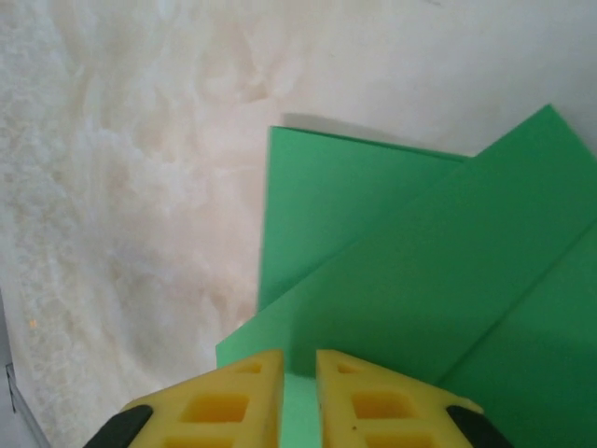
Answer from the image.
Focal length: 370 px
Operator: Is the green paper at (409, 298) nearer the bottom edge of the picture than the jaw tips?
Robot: no
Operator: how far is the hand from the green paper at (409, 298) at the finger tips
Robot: 3.4 cm
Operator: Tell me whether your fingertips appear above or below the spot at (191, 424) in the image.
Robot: above
